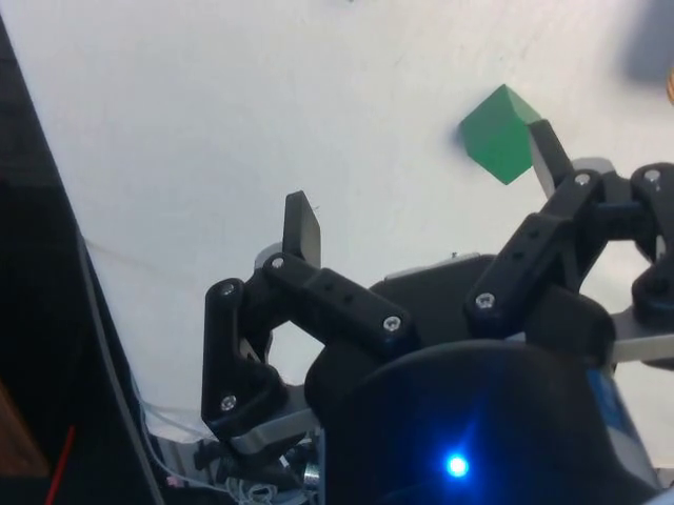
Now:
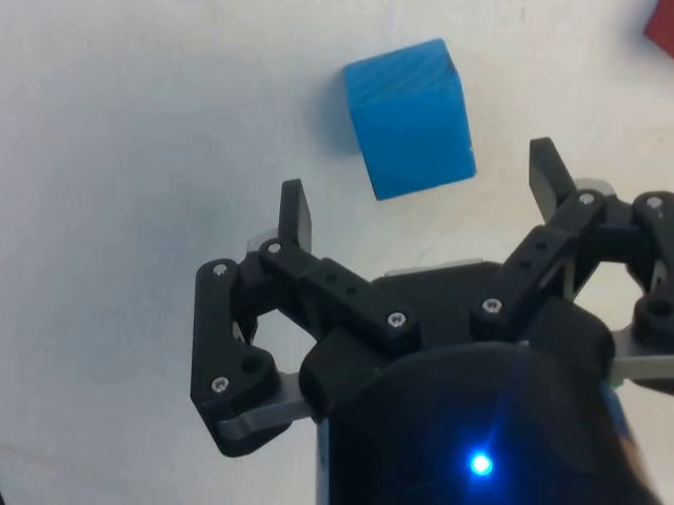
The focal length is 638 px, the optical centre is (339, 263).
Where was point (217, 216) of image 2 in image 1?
[242, 38]
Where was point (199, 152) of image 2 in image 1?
out of view
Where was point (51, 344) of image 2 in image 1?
[132, 157]
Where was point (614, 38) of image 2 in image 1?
out of view
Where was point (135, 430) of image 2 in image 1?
[198, 232]
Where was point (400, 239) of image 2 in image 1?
[379, 48]
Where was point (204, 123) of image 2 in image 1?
out of view
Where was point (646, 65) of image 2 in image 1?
out of view
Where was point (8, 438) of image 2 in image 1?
[106, 242]
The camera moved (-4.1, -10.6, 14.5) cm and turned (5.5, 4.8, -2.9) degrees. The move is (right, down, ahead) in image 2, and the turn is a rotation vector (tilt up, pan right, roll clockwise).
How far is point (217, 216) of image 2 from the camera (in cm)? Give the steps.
Same point in image 1: (242, 38)
Lens distortion: small
Corrected for the turn = (242, 38) rotated by (-5.5, -4.8, 2.9) degrees = (200, 96)
Shift in y = 96 − 216 = -120 px
Pixels from centre = 96 − 263 = -167 px
Depth = (focal length × move down − pixels from centre × move ahead) ÷ shift = (638 × (-10.6) − (-167) × 14.5) ÷ (-120) = (-6762.8 − (-2421.5)) ÷ (-120) = -4341.3 ÷ (-120) = 36.2 cm
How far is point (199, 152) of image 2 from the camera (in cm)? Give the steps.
Same point in image 1: out of view, so can't triangulate
Depth by eye ≈ 34.4 cm
